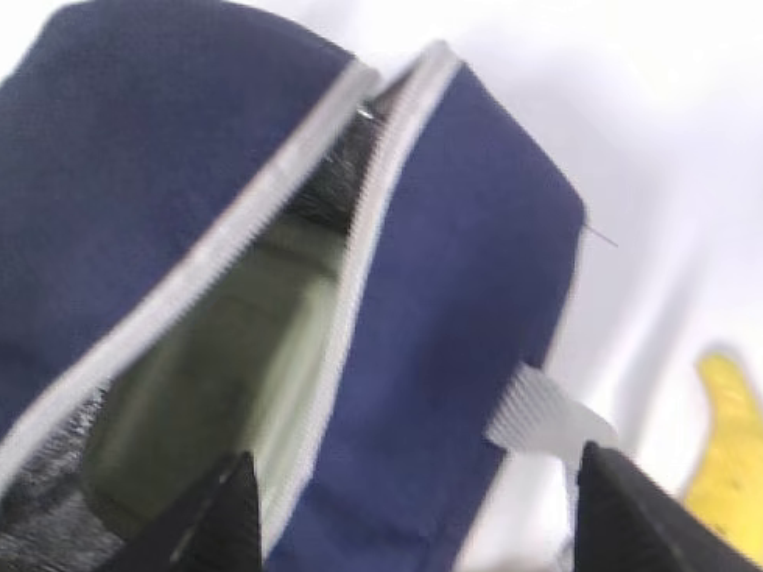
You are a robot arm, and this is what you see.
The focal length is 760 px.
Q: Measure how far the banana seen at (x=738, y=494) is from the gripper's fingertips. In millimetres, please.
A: 177 millimetres
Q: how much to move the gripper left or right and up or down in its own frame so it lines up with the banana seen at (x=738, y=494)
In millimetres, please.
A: 111 millimetres to the right, 80 millimetres down
